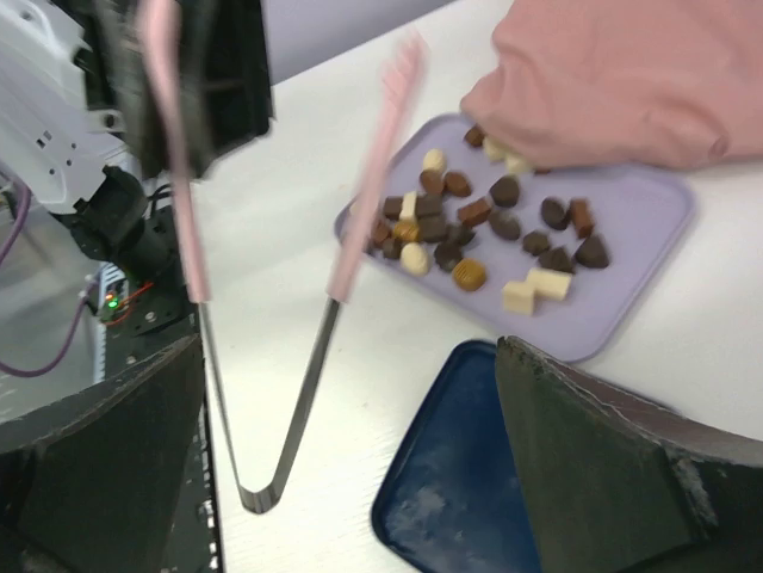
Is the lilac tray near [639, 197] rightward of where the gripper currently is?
yes
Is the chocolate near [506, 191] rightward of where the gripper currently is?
yes
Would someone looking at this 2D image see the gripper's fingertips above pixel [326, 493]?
yes
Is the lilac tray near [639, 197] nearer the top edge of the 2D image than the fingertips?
yes
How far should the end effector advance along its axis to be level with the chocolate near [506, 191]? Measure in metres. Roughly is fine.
0.32
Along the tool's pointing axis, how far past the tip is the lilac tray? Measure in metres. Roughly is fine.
0.29
